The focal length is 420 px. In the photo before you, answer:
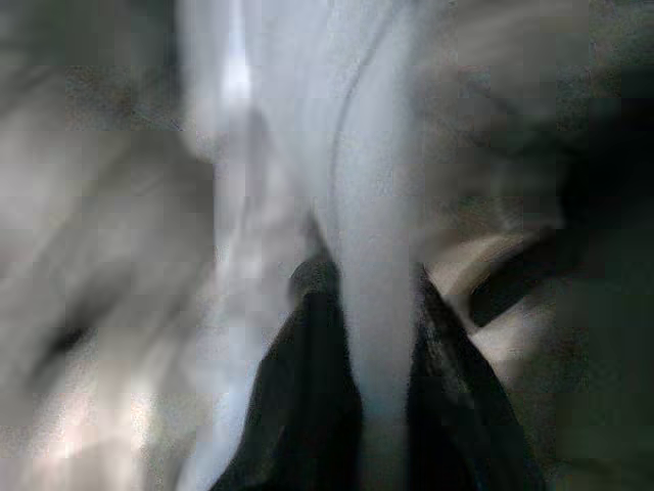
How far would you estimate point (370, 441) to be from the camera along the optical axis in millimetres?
59

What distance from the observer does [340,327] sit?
0.067 metres

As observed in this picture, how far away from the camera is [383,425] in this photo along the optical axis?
0.195 feet

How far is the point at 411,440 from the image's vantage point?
5.8 centimetres

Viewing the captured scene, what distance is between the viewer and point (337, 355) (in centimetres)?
6.4

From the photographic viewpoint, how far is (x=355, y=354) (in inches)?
2.51

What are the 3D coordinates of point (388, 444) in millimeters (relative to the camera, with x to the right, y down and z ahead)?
(9, 29, 59)

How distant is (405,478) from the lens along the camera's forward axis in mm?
57

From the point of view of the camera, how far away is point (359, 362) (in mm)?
63

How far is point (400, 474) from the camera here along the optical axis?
5.8 centimetres
